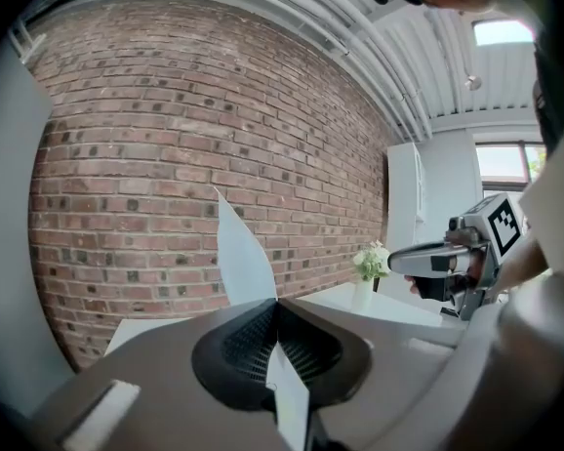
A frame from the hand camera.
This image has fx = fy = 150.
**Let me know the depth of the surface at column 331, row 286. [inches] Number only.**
35.0

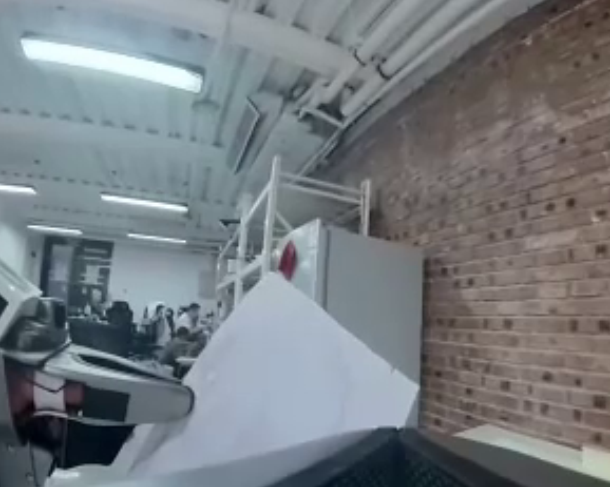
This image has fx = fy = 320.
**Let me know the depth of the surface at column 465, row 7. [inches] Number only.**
44.6

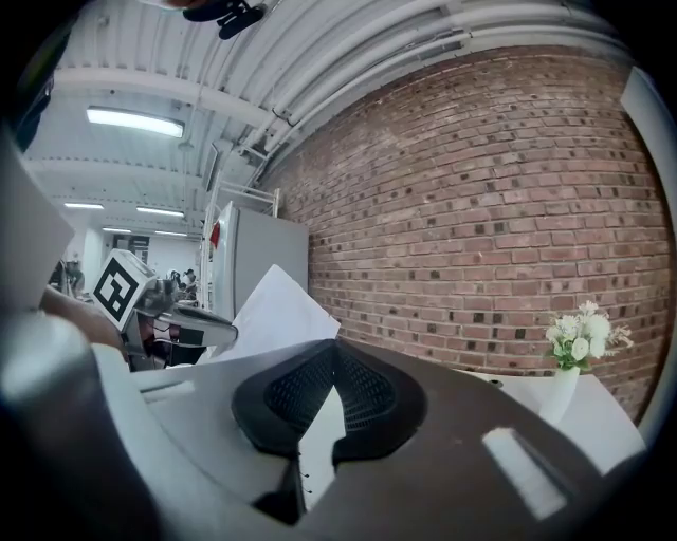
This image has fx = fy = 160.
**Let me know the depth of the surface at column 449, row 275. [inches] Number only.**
23.3

